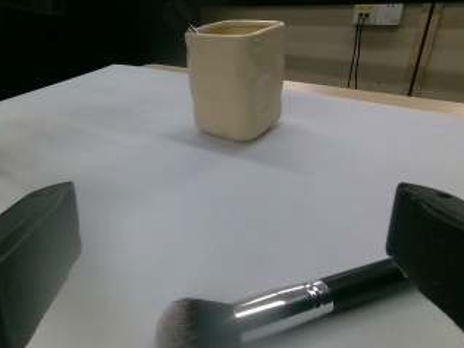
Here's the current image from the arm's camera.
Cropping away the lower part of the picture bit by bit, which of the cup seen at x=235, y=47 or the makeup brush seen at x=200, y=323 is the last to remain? The cup
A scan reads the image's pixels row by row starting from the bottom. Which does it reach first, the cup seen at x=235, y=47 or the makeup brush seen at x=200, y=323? The makeup brush
